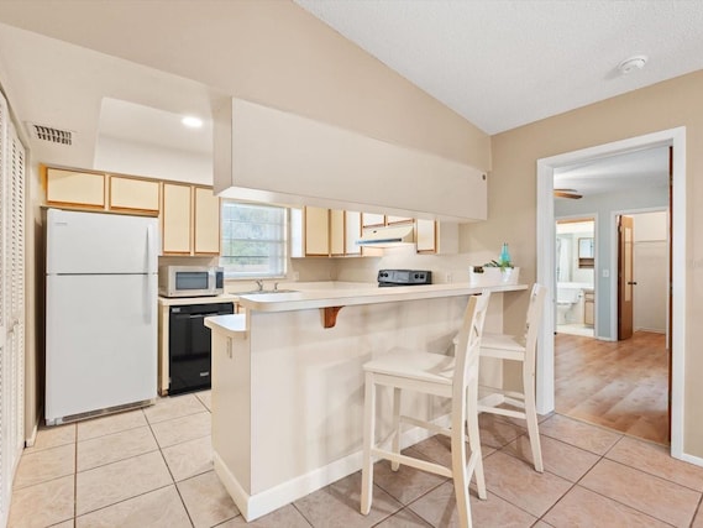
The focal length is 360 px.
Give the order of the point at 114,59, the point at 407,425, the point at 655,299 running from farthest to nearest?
the point at 655,299, the point at 407,425, the point at 114,59

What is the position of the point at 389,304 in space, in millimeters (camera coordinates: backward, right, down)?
(-2390, 247, 268)

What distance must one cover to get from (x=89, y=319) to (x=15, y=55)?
212 cm

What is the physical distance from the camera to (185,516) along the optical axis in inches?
70.0

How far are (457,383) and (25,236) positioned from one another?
9.21 ft

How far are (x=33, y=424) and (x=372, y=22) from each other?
3503 millimetres

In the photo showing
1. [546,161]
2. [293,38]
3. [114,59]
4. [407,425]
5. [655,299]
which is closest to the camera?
[114,59]

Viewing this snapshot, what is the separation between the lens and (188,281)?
3640 millimetres

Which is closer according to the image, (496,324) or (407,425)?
(407,425)

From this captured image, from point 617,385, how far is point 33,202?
552 centimetres

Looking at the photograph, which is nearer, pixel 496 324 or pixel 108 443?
pixel 108 443

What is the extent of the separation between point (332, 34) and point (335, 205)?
3.34 feet

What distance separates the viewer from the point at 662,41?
2.13 m

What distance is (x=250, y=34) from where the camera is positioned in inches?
71.2

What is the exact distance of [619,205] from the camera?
19.6 feet

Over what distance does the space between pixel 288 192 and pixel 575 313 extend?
800 centimetres

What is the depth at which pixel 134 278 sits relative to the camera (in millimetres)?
3092

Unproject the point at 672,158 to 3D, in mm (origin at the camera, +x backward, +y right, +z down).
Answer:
(-2501, 2132, -698)

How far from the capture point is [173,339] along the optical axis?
11.2 feet

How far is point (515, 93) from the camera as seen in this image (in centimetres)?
274

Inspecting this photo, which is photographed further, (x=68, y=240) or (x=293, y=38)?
(x=68, y=240)

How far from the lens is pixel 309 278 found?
5.20 meters

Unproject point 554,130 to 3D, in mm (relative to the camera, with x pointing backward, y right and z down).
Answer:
(-3023, 1643, -1085)
